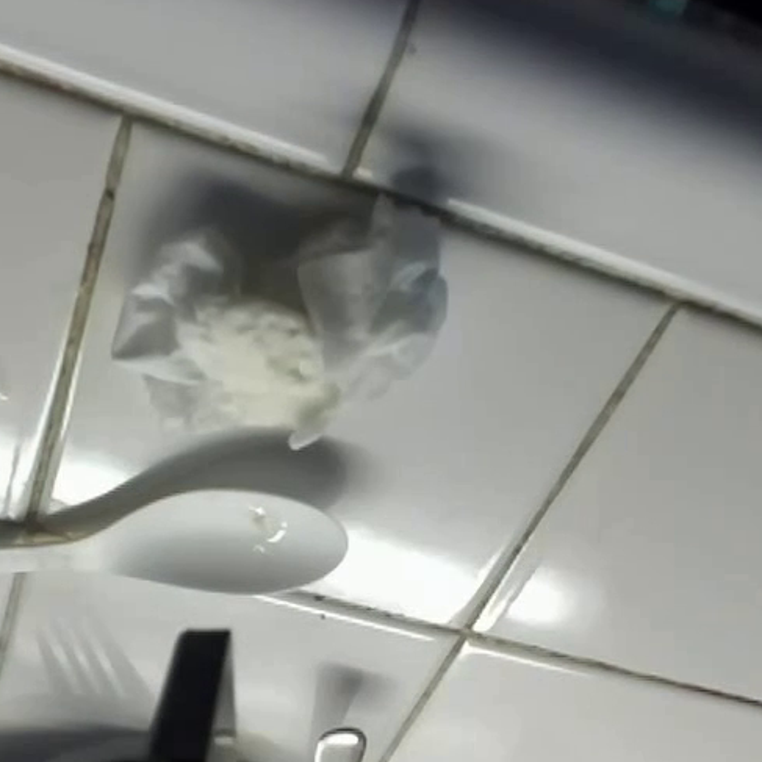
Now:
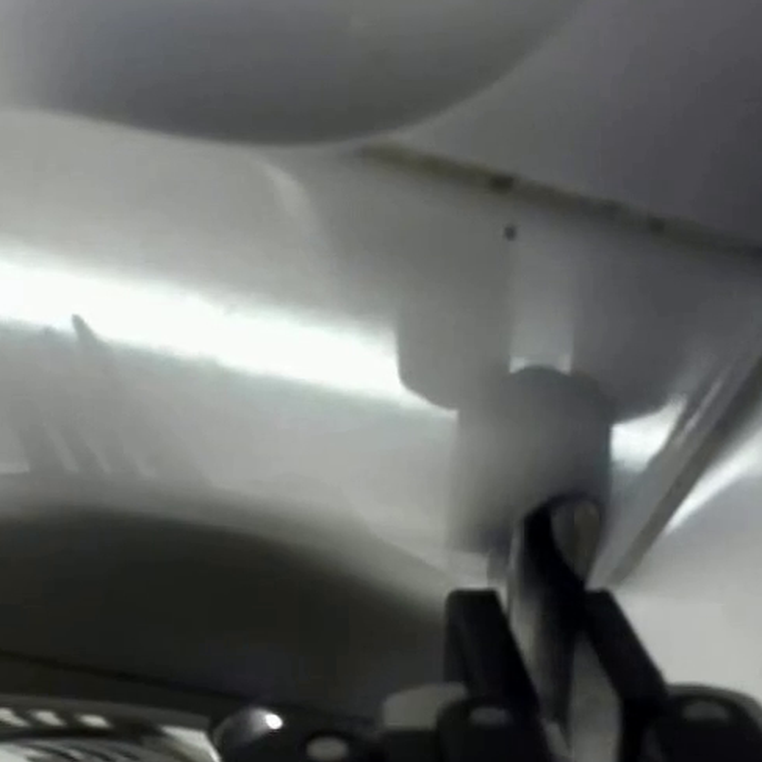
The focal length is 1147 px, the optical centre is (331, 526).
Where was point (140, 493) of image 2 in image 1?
[132, 719]
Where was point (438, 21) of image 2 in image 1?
[291, 560]
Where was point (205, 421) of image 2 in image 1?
hidden
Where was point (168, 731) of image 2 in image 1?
out of view
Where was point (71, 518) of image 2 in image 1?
[92, 730]
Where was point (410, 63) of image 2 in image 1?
[279, 572]
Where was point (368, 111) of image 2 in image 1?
[262, 586]
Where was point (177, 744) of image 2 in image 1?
out of view
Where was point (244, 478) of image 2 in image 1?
hidden
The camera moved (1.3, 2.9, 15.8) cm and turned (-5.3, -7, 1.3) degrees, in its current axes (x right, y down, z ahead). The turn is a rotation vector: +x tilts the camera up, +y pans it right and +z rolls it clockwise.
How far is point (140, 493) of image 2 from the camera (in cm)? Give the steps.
Same point in image 1: (132, 719)
Lens distortion: small
With the camera's turn undone = (132, 719) rotated by (5.3, 7, -1.3) degrees = (279, 612)
Shift in x = 279 - 140 = 139 px
Pixels from centre = 279 - 331 = -52 px
Depth = (focal length × move right - pixels from centre × move ahead) / shift = (1147 × 1.3 - (-52) × 15.8) / 139 = (1491.1 - (-821.6)) / 139 = 2312.7 / 139 = 16.6 cm
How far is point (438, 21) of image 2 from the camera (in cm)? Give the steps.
Same point in image 1: (291, 560)
Lens distortion: small
With the camera's turn undone = (291, 560) rotated by (5.3, 7, -1.3) degrees = (431, 453)
Shift in y = 453 - 21 = 432 px
Pixels from centre = 453 - 526 = -73 px
Depth = (focal length × move down - pixels from centre × move ahead) / shift = (1147 × 2.9 - (-73) × 15.8) / 432 = (3326.3 - (-1153.4)) / 432 = 4479.7 / 432 = 10.4 cm
